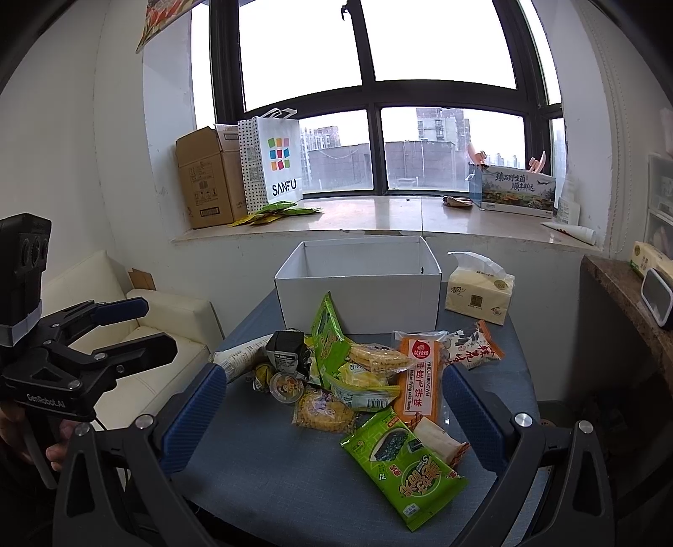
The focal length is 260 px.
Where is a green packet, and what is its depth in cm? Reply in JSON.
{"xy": [405, 470], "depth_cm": 22.1}
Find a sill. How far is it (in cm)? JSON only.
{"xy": [370, 215], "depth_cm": 74.9}
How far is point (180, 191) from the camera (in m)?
0.863
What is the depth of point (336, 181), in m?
1.146
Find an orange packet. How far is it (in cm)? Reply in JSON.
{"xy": [419, 382], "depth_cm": 31.0}
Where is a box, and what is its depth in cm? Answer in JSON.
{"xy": [384, 282], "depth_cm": 41.4}
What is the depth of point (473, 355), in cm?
32.9
